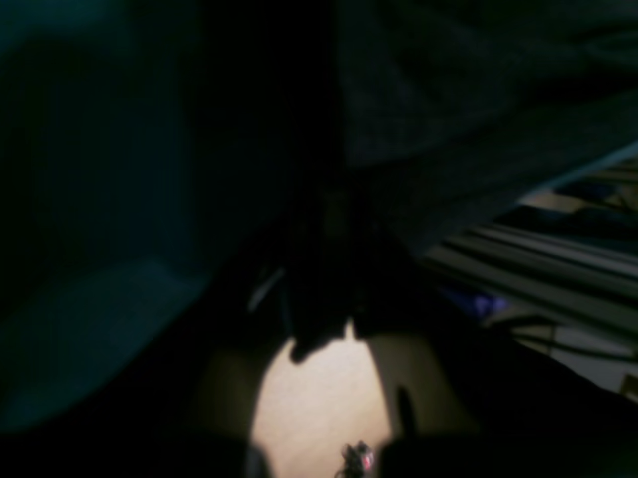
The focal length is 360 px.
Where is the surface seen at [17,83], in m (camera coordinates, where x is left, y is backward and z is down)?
(0.066, -0.081, -0.034)

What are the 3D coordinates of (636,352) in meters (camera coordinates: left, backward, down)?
(-0.256, -0.279, 0.091)

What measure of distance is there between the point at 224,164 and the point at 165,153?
1.7cm

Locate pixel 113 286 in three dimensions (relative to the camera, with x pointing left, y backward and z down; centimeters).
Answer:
(5.8, -10.4, 1.4)

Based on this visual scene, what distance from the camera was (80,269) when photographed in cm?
9.8

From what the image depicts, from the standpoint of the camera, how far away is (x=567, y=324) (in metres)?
0.316

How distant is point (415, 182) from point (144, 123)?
0.333ft

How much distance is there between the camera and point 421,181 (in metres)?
0.151

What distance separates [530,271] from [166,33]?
1.151 ft

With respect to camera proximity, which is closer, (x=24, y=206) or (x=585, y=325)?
(x=24, y=206)

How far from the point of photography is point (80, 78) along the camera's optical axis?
3.41 inches

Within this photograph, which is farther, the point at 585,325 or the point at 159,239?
the point at 585,325

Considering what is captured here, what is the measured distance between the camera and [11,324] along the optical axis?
0.093 metres

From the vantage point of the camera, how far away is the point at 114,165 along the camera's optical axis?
96 millimetres

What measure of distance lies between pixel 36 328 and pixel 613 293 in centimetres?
37.7

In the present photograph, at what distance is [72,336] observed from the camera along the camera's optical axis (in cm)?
10.2

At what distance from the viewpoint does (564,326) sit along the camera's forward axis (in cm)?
32.0

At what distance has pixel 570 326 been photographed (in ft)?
1.031

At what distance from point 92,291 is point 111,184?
3.0 cm

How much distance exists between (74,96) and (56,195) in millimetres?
24
